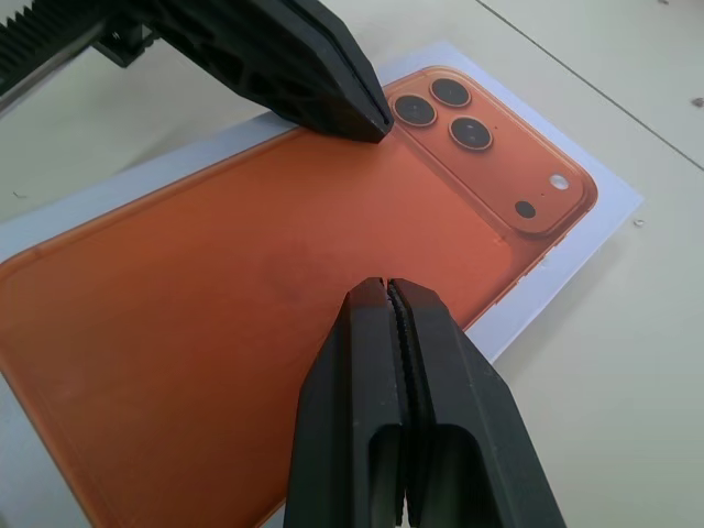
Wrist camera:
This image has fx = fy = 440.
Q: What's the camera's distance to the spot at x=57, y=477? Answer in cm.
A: 7.6
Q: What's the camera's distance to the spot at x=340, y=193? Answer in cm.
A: 12.0
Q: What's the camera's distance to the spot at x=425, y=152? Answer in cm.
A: 13.4
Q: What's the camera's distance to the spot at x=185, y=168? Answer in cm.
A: 11.6
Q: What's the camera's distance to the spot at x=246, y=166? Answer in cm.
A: 11.9
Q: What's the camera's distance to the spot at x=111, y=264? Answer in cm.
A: 9.8
